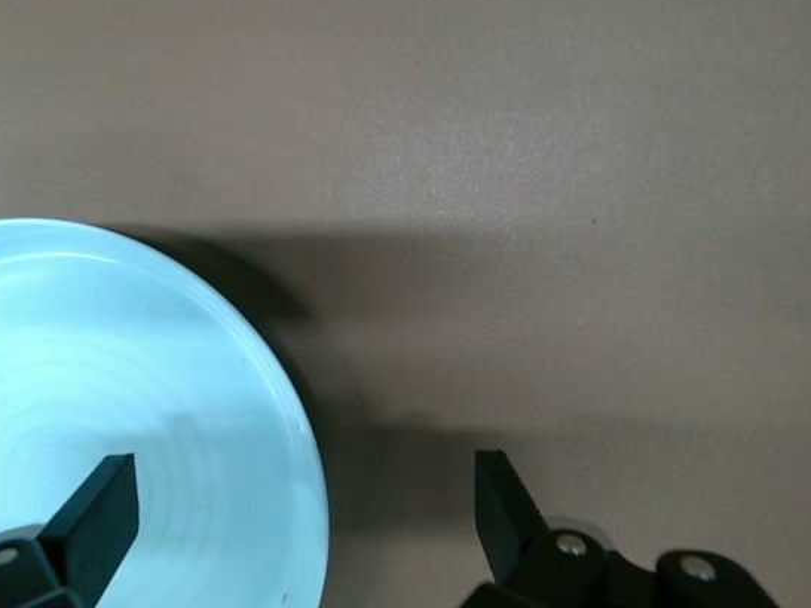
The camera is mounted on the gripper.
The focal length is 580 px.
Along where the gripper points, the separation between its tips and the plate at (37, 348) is 33 mm.
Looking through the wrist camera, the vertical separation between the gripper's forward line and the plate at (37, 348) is 24 mm up.
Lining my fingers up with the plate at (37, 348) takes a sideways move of 92 mm left.
